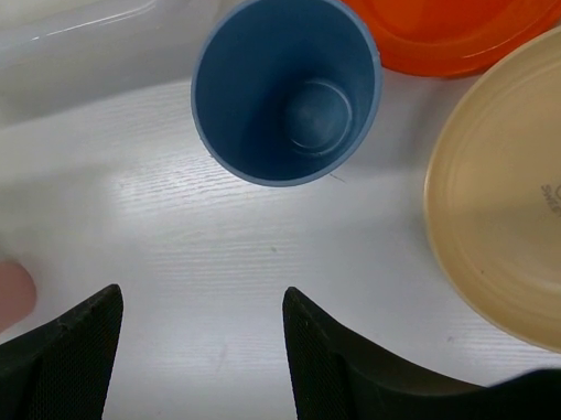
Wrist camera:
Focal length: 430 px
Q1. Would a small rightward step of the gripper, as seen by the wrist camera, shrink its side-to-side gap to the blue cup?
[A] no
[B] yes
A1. B

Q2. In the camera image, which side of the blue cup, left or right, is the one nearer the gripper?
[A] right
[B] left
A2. B

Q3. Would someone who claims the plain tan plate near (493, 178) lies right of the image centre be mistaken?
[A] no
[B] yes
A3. A

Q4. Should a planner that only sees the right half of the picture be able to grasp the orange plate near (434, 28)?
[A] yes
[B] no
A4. A

